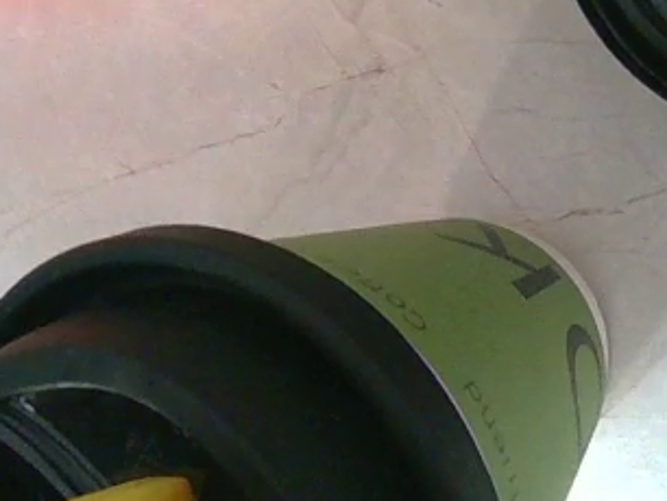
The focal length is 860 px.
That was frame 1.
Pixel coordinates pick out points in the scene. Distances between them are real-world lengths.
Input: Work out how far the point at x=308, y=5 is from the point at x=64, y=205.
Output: Approx. 11.7 cm.
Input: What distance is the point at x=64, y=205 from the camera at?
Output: Approx. 30.2 cm.
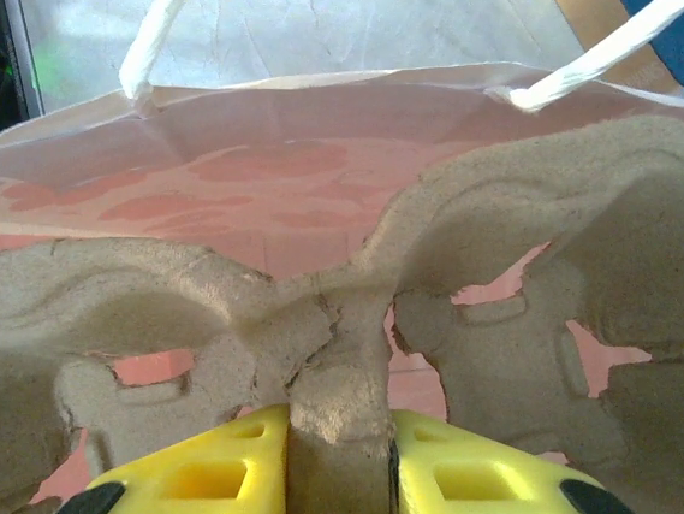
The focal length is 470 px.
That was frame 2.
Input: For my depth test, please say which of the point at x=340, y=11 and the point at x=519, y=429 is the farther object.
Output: The point at x=340, y=11.
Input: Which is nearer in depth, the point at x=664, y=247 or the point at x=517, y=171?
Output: The point at x=517, y=171.
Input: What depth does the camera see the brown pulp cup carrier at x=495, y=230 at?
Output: Approx. 10.1 cm.
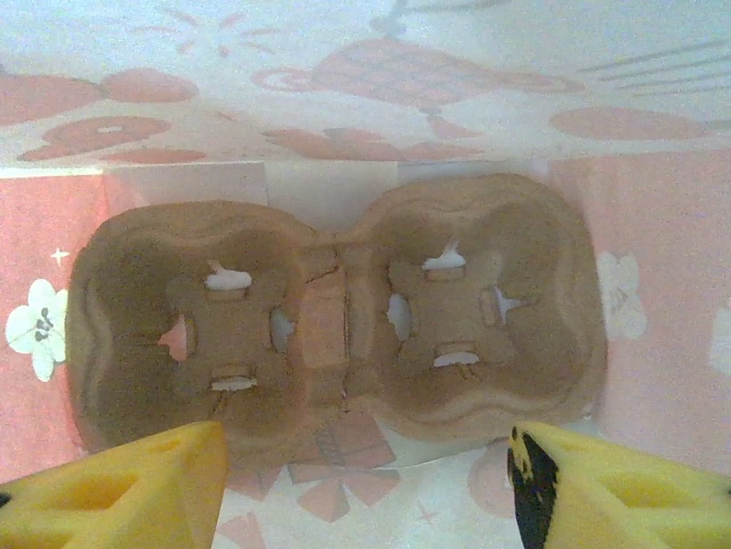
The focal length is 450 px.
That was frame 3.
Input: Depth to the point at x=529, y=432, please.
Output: Approx. 8.3 cm.
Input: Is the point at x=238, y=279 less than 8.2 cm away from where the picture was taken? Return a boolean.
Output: False
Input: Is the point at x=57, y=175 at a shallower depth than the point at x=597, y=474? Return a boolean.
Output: False
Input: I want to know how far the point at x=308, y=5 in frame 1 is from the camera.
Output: Approx. 23.8 cm.
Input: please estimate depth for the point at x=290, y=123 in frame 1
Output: Approx. 24.5 cm.
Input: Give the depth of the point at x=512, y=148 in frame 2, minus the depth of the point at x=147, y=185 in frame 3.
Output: -11.8 cm.
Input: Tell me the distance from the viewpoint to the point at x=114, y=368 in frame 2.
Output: Approx. 10.4 cm.
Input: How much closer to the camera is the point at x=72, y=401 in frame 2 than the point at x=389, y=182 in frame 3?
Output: 10.9 cm.
